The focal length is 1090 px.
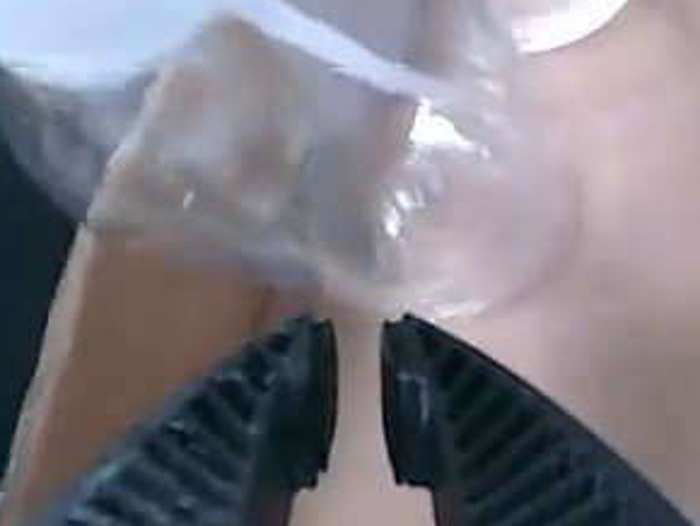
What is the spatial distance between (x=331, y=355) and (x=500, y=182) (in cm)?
4.5

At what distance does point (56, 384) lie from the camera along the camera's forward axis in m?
0.132

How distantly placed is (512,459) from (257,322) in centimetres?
7.7

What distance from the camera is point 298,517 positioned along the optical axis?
0.167 m

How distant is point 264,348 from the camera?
126 millimetres

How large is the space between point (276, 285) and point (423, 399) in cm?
6.1

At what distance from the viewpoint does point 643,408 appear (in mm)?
156

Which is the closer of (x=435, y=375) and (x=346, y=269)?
(x=435, y=375)

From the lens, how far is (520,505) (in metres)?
0.100

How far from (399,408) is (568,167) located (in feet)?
0.186

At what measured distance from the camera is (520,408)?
0.371 ft

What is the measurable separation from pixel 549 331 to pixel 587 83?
3.8cm

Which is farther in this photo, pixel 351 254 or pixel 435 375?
pixel 351 254

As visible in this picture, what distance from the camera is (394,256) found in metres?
0.167

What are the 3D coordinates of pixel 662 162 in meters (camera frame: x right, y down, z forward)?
(0.046, -0.015, 0.158)

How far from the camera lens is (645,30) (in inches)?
6.31

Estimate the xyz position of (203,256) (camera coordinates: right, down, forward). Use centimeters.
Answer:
(-2.1, -0.1, 15.9)

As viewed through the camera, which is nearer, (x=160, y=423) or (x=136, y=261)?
(x=160, y=423)

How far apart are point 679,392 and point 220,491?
77mm

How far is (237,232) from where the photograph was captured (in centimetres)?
16.2

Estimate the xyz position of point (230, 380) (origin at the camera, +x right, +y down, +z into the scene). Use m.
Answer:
(-0.013, 0.013, 0.120)
